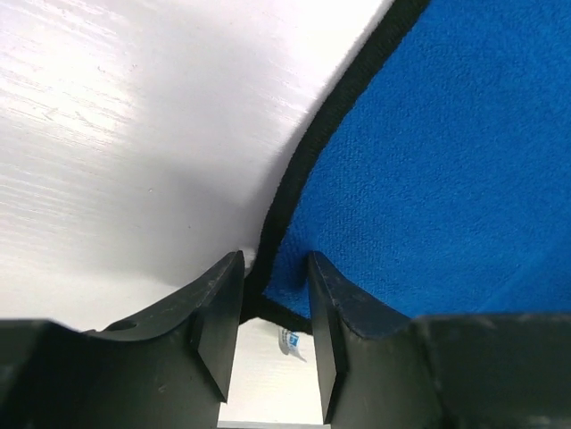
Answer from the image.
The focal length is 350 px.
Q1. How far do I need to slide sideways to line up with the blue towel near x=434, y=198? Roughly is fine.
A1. Maybe 0.07 m to the right.

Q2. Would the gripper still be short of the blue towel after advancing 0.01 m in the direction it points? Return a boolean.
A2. true

